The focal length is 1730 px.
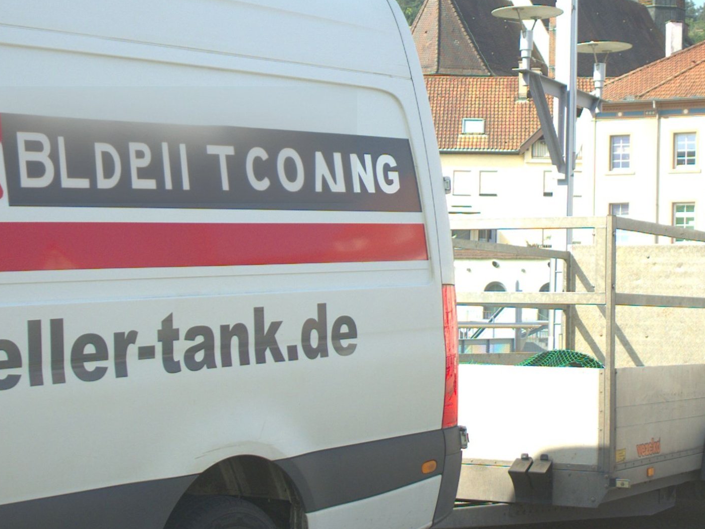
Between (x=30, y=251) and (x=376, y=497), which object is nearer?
(x=30, y=251)

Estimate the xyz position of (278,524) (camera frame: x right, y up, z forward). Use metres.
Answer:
(-0.26, -0.89, 5.97)

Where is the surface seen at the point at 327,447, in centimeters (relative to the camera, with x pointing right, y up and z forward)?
(-9, -65, 614)

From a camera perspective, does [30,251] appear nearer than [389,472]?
Yes

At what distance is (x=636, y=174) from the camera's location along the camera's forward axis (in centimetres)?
7421

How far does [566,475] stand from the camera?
28.3ft

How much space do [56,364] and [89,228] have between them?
45 cm

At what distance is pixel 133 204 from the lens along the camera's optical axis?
5.42m

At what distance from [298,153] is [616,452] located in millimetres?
3126

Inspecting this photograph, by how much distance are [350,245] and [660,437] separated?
320 centimetres

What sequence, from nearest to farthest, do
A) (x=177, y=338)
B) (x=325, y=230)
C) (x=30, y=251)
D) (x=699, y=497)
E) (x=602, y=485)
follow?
(x=30, y=251) → (x=177, y=338) → (x=325, y=230) → (x=602, y=485) → (x=699, y=497)

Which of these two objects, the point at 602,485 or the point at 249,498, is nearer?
the point at 249,498

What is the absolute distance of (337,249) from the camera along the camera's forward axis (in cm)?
628

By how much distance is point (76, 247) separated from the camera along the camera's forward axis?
5.18 meters

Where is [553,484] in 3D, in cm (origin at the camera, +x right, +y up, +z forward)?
(100, -109, 862)

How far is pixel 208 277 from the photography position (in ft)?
18.6

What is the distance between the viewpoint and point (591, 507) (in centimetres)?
853

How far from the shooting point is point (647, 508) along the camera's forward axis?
942 centimetres

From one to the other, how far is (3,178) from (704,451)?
18.3 feet

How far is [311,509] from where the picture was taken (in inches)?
245

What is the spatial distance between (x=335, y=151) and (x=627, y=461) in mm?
2925

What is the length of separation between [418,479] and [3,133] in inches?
91.4

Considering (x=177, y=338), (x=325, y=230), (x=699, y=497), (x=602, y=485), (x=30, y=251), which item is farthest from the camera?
(x=699, y=497)
